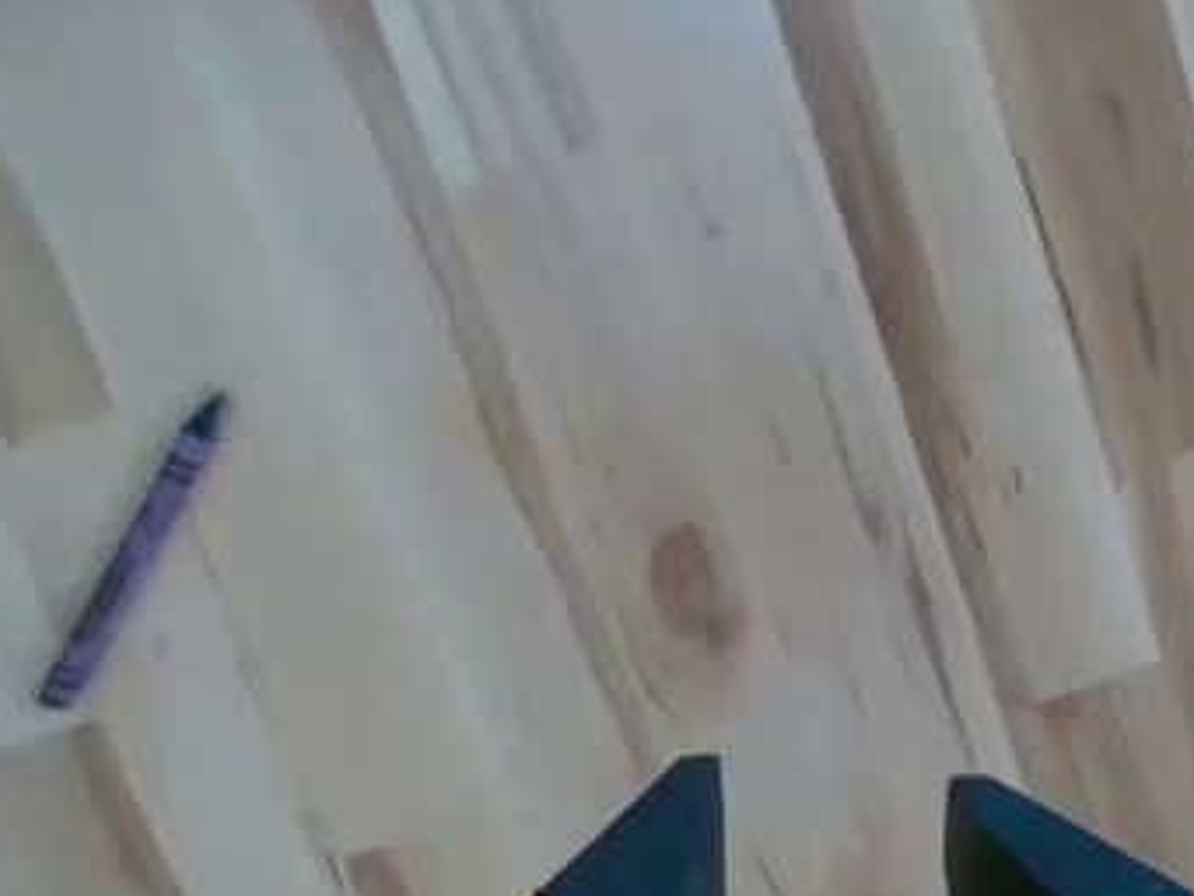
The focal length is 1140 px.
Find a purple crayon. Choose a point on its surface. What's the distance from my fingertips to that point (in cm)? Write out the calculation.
Where the fingertips would meet: pixel (861, 816), depth ≈ 10.9 cm
Purple crayon: pixel (92, 635), depth ≈ 28.6 cm
Forward = object depth − fingertip depth = 28.6 − 10.9 = 17.7 cm
Right of the fingertips ≈ -17.8 cm
Down from the fingertips ≈ -1.5 cm
Distance = √(forward² + right² + down²) = √(17.7² + (-17.8)² + (-1.5)²) = 25.1 cm
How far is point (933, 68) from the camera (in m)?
0.267
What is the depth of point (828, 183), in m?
0.271
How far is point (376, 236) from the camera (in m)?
0.271
